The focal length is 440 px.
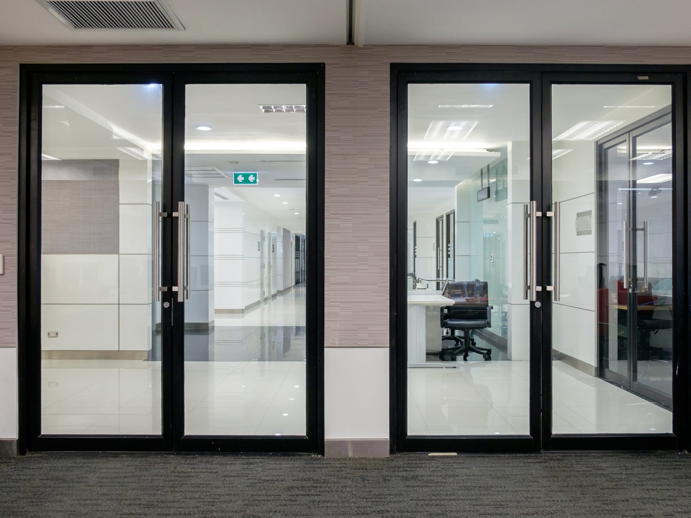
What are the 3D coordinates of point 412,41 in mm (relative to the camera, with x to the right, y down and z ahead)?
(477, -1541, 3096)

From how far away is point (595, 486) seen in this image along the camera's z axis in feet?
8.80

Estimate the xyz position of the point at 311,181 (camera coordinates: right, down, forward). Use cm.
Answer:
(-25, -57, 324)

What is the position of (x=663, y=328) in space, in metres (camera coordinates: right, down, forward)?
(2.45, 0.54, 3.36)

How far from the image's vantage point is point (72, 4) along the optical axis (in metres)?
2.61

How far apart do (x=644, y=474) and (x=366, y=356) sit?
6.41 ft

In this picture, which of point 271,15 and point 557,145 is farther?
point 557,145

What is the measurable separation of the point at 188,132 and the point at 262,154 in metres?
0.58

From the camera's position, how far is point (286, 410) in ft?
11.1

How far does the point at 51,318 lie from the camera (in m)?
3.28

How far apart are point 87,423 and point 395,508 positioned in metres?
2.38

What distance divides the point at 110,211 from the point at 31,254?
634 millimetres

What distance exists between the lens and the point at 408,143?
3.25 metres

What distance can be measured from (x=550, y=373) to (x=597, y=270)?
91 cm

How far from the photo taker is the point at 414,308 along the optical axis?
347 centimetres

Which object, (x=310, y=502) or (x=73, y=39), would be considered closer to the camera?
(x=310, y=502)

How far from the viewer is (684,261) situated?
10.5 feet

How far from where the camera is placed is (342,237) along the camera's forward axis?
10.4ft

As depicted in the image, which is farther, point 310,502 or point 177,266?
point 177,266

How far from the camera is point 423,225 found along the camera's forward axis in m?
3.29

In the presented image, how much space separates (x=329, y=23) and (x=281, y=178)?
1.11 metres
